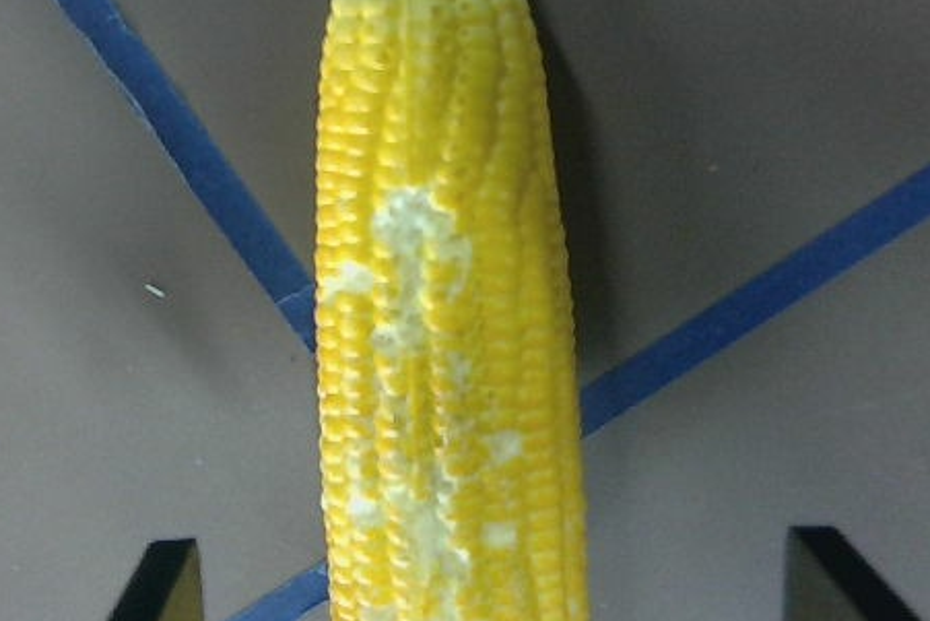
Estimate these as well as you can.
For the jaws to point directly at the corn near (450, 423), the camera frame direction is up.
Compared with the fingertips, the corn sits off to the side by 0.2 in to the left.
